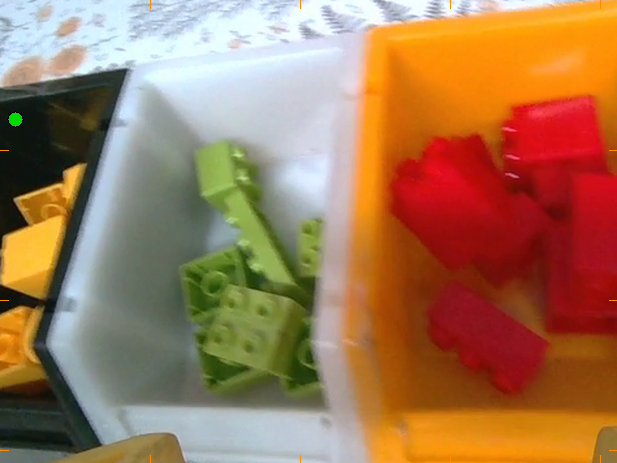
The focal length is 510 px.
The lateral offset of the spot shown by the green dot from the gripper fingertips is 0.20 m to the left.
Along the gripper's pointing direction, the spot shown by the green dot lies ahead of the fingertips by 0.21 m.
